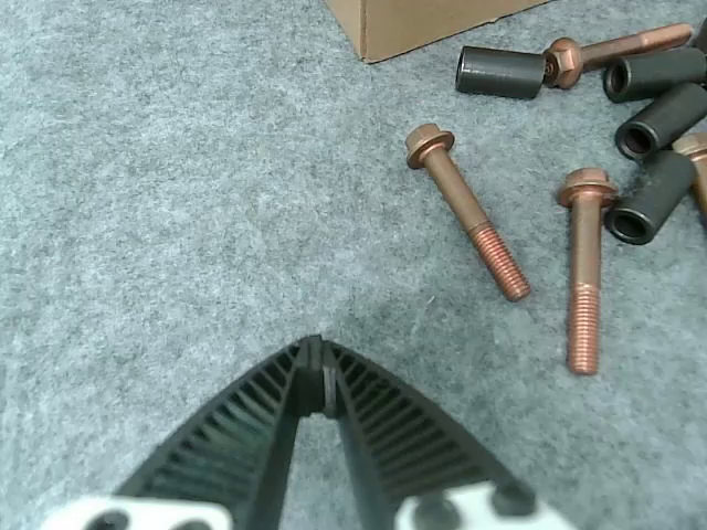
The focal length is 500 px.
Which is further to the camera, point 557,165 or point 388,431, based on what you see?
point 557,165

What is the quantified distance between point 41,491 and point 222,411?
0.101 metres

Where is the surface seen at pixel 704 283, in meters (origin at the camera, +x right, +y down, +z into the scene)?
(0.129, 0.007, 0.182)

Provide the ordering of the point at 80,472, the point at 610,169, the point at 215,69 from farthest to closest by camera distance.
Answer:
the point at 215,69
the point at 610,169
the point at 80,472

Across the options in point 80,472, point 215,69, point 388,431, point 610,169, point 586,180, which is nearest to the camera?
point 388,431

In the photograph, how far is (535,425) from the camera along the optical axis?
0.163m

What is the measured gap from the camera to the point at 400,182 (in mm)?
201

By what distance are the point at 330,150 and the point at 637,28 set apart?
0.160 meters

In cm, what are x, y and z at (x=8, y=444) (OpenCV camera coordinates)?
(-11.2, 5.9, 16.2)

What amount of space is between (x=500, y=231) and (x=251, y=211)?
0.320 ft

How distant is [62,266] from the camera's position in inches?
7.39

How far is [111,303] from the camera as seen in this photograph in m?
0.182

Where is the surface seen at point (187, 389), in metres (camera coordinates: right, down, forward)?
(-0.056, 0.042, 0.169)

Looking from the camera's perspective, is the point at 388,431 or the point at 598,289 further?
the point at 598,289

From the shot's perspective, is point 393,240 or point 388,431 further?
point 393,240

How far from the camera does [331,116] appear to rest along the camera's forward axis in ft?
0.707

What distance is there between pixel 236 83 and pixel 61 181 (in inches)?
3.31

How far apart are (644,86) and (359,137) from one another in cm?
11.9

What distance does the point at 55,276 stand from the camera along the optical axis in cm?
18.6

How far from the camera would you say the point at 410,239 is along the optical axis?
191mm

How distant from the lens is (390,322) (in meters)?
0.177

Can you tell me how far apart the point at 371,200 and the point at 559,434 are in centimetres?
10.6

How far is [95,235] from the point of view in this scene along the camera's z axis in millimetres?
193
